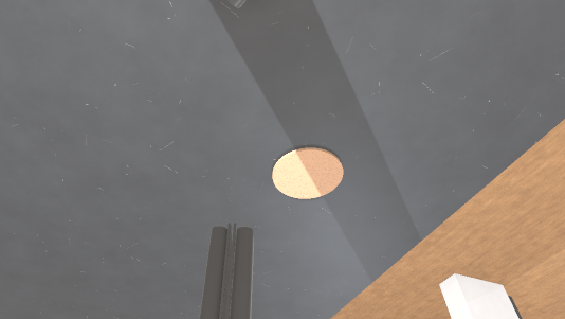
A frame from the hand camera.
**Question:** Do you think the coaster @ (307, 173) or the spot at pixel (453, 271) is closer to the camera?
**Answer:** The coaster @ (307, 173).

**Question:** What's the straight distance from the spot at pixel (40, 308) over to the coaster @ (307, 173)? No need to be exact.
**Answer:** 0.64 m.

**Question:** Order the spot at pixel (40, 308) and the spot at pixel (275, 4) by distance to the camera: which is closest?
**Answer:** The spot at pixel (275, 4).

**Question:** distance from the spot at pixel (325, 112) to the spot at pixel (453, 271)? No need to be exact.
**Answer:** 2.15 m.

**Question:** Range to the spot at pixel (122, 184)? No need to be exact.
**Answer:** 0.55 m.

